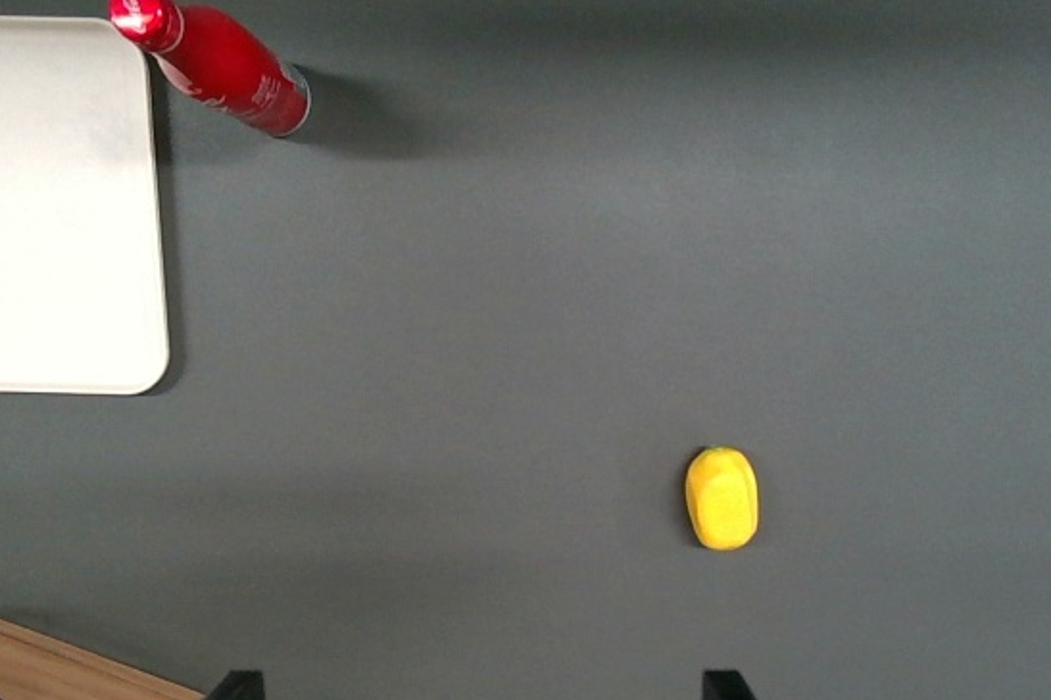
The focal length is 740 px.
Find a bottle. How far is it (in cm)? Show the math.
Position in the image: (212, 58)
Endpoints: (185, 91), (232, 20)
Size in the image = √((232 − 185)² + (91 − 20)²) = 85 px
Physical size ≈ 4.8 cm
Depth = focal length × physical size ÷ size in the image = 740 × 4.8 ÷ 85 = 41.8 cm
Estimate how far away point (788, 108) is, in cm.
52.6
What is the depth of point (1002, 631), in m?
0.602
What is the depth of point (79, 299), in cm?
55.9
